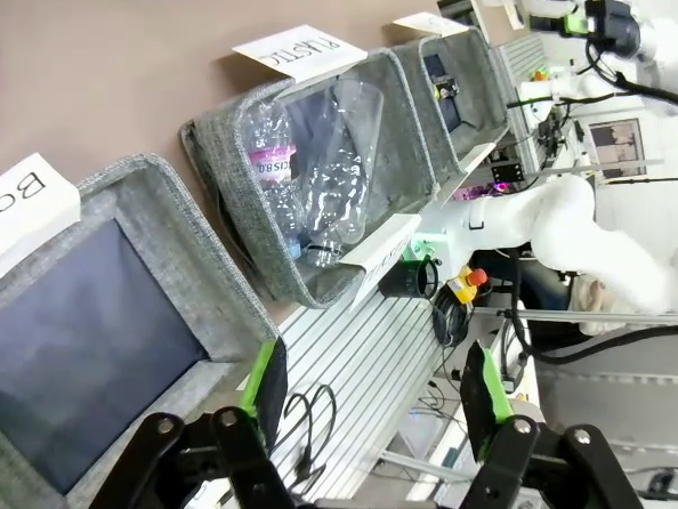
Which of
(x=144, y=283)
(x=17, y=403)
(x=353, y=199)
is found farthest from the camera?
(x=353, y=199)

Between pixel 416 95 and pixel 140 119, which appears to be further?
pixel 416 95

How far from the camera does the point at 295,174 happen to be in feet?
1.546

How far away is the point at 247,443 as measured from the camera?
0.087 m

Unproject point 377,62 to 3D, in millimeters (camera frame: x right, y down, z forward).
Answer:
(50, -252, 502)

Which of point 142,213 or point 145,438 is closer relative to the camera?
point 145,438

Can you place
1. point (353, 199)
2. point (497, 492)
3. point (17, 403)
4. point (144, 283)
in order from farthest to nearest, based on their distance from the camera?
point (353, 199)
point (144, 283)
point (17, 403)
point (497, 492)

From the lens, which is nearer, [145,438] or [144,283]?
[145,438]

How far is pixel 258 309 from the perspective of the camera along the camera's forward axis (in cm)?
34.3

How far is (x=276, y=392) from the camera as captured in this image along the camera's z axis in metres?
0.122

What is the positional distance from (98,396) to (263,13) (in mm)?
466

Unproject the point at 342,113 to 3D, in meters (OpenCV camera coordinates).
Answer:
(0.005, -0.185, 0.523)

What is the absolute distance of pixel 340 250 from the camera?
1.664 feet

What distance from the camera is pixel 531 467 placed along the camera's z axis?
0.288 ft

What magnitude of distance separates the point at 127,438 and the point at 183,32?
1.379 ft

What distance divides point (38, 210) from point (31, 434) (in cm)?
20.4

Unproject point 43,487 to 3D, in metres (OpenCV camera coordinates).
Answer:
(-0.263, 0.206, 0.258)

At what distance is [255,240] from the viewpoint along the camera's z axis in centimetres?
39.6

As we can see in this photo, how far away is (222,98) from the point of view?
0.418 meters

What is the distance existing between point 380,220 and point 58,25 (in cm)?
45.0

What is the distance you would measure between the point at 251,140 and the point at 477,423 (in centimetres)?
38.4

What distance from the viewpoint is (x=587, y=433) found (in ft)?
0.281

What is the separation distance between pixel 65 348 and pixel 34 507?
0.149 metres
